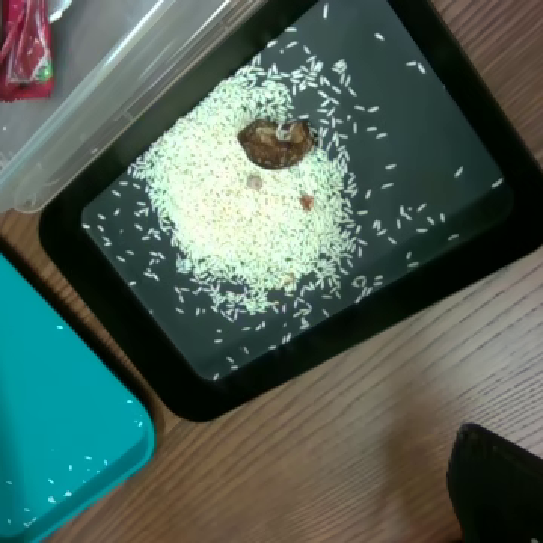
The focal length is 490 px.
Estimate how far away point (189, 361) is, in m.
0.38
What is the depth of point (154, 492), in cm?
43.9
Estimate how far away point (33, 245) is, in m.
0.39
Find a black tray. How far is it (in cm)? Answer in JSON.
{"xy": [504, 217], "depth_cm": 28.6}
